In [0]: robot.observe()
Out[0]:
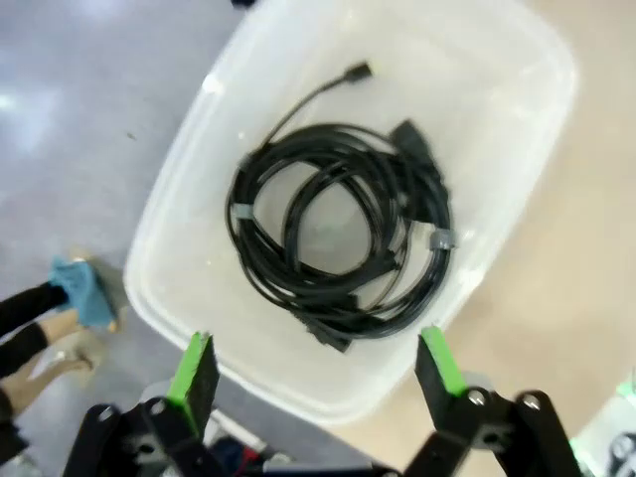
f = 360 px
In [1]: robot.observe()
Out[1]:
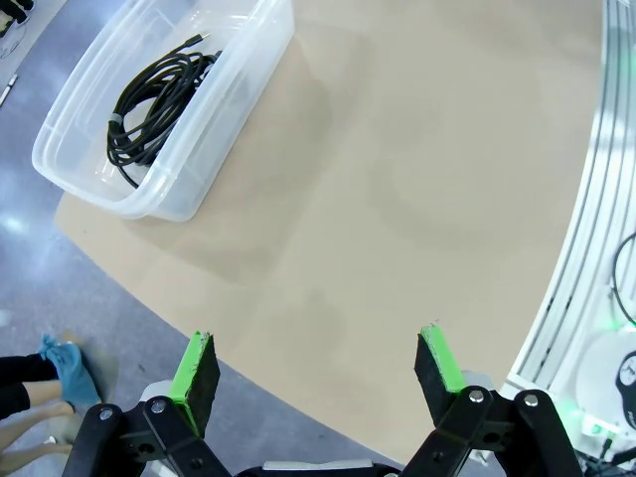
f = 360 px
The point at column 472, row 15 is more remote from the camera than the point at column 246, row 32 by 8.8 centimetres.
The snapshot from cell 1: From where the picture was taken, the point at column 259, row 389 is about 118.7 centimetres away.
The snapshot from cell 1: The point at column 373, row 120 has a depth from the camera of 37.2 centimetres.
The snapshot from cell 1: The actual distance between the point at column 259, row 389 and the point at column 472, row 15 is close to 121.6 centimetres.
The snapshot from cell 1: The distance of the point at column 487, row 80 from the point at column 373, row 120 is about 15.2 centimetres.
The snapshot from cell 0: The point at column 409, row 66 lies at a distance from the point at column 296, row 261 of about 20.1 centimetres.
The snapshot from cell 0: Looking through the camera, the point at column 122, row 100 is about 123.4 centimetres away.
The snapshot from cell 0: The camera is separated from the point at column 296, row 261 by 30.1 centimetres.
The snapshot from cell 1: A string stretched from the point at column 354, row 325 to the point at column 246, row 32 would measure 29.8 centimetres.
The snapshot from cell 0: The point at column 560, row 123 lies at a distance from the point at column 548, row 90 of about 2.9 centimetres.
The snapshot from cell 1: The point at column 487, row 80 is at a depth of 36.1 centimetres.
